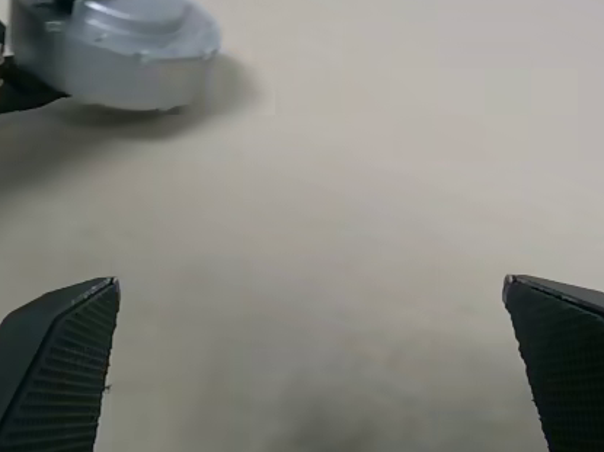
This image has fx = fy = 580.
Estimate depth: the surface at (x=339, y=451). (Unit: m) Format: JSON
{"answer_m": 0.139}
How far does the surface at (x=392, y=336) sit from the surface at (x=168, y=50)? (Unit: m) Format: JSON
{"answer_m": 0.147}
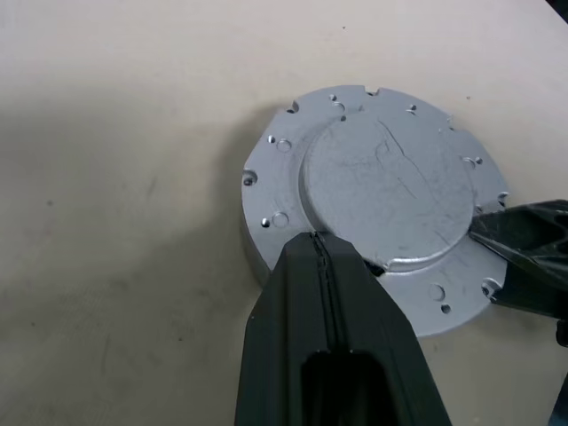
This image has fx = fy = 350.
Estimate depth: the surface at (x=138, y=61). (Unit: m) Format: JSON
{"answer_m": 0.147}
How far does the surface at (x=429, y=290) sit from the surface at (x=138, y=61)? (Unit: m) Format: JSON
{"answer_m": 0.144}
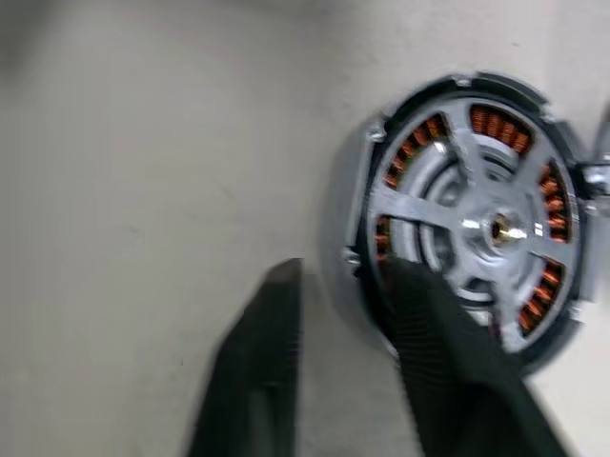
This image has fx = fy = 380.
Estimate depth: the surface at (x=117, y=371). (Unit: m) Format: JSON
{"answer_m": 0.096}
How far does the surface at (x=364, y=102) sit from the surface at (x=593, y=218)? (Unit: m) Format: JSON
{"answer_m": 0.085}
